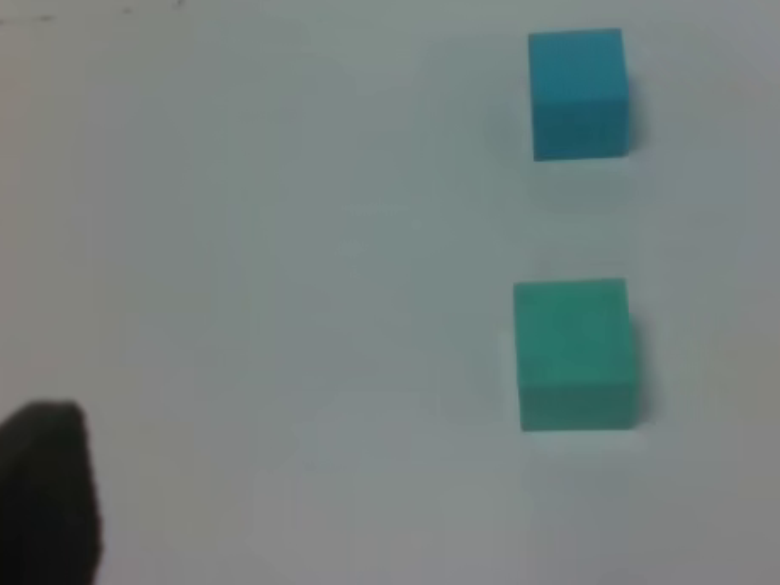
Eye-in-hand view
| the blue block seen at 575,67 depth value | 39 centimeters |
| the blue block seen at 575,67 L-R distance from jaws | 7 centimeters to the right |
